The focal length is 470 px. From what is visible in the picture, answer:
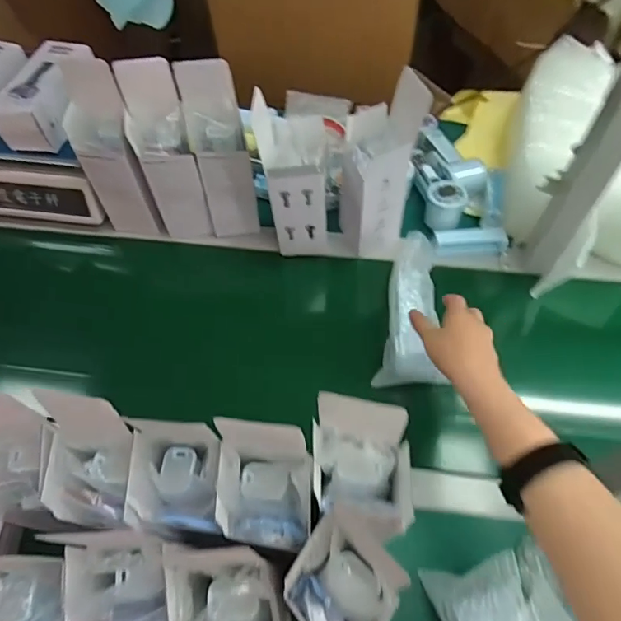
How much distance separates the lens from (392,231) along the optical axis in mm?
697

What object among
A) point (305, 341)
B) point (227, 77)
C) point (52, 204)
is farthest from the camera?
point (305, 341)

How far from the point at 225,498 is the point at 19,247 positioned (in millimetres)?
829

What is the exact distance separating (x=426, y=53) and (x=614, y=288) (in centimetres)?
130.0

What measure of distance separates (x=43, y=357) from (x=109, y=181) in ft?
1.773

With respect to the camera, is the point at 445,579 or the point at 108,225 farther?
the point at 108,225

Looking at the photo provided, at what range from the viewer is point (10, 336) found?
1011mm

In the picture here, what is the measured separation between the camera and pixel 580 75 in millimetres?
685

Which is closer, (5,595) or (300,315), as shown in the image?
(5,595)

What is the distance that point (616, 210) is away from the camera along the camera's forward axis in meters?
0.641

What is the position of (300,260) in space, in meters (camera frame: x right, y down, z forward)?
(-0.017, -0.085, 0.802)

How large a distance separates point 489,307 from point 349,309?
0.787ft

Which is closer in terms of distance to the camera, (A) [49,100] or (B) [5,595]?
(B) [5,595]

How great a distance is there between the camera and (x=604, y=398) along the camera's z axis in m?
0.887

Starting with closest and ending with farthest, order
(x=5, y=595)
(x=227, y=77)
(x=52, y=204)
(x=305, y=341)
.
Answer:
(x=5, y=595)
(x=227, y=77)
(x=52, y=204)
(x=305, y=341)

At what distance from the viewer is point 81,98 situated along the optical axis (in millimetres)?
617

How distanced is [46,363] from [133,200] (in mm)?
532

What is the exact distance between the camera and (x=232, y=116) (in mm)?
630

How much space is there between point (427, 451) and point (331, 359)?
22.7cm

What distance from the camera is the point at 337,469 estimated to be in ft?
1.360

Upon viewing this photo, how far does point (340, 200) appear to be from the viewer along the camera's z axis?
2.351 ft

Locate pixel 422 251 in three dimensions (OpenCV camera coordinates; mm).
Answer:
(154, -81, 651)

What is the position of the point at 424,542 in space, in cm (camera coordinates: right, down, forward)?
(12.8, 26.0, 52.9)
